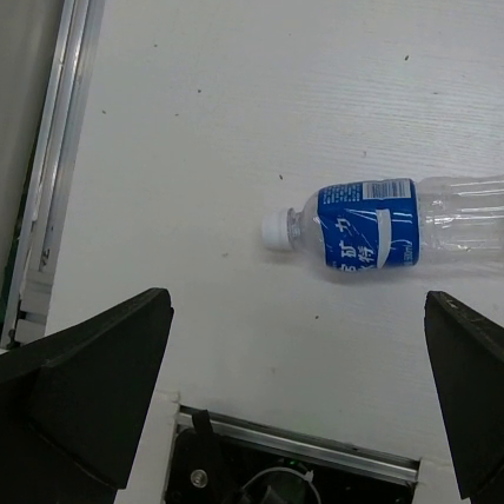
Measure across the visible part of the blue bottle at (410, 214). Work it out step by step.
Physical size ~ 5.8 cm
Opposite edges: (408, 180), (415, 263)
Apparent size = sqrt((415 - 408)**2 + (263 - 180)**2) = 83 px
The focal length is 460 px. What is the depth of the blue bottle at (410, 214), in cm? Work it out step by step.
Distance from the camera = focal length * physical size / apparent size = 460 * 5.8 / 83 = 32.1 cm
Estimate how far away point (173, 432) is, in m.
0.394
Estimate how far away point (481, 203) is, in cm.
36.6
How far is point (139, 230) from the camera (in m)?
0.406
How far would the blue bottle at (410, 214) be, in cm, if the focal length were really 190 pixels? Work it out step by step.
Distance from the camera = focal length * physical size / apparent size = 190 * 5.8 / 83 = 13.3 cm
